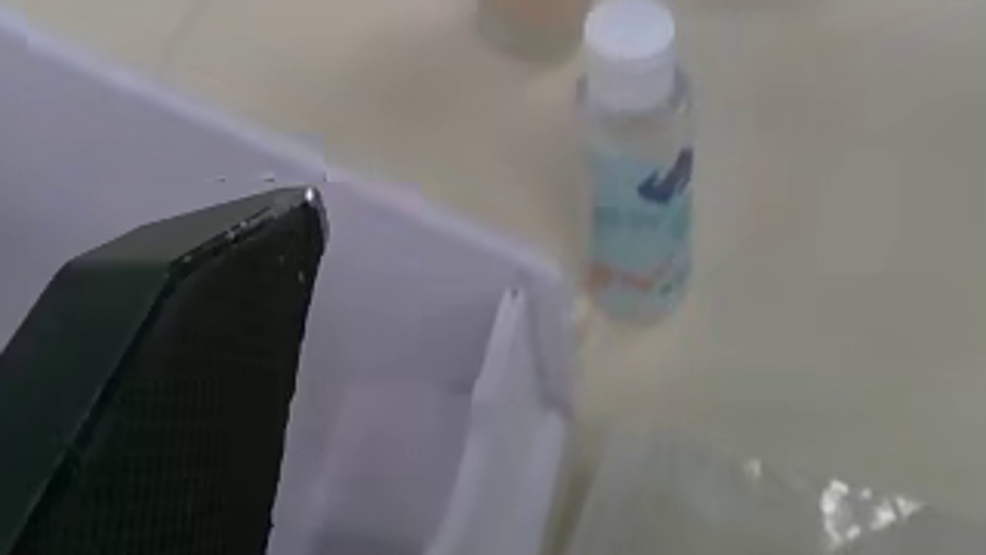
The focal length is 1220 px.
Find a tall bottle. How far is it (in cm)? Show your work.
Location: (636, 103)
Edges: (588, 160), (690, 156)
Apparent size = √((690 - 588)² + (160 - 156)²) = 102 px
Actual size ≈ 2.7 cm
Distance from the camera = focal length · actual size / apparent size = 1220 · 2.7 / 102 = 32.3 cm
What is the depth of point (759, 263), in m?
0.371
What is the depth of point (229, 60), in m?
0.448
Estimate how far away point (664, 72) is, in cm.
30.0
